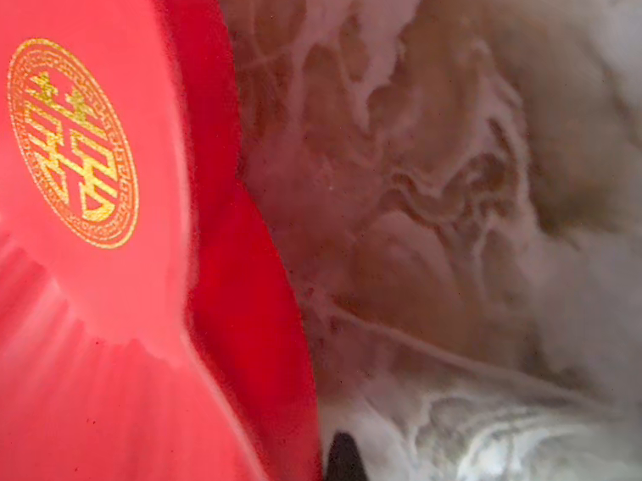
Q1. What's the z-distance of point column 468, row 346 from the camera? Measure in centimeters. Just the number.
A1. 11.1

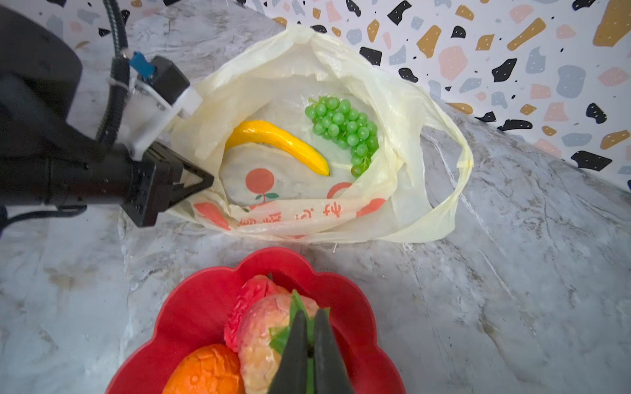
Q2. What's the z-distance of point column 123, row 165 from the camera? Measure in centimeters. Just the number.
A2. 20.1

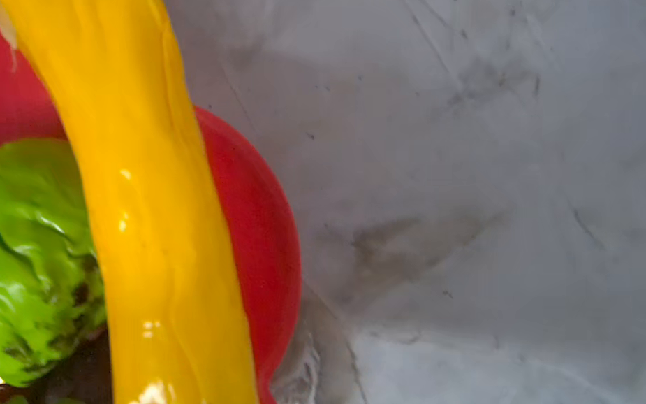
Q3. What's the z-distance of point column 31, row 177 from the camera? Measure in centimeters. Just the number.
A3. 11.6

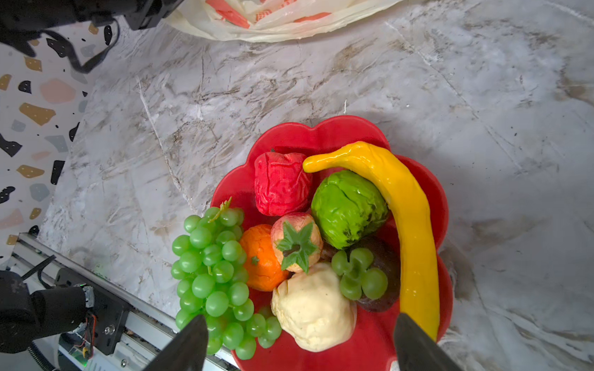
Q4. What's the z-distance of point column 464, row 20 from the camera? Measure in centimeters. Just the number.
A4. 27.2

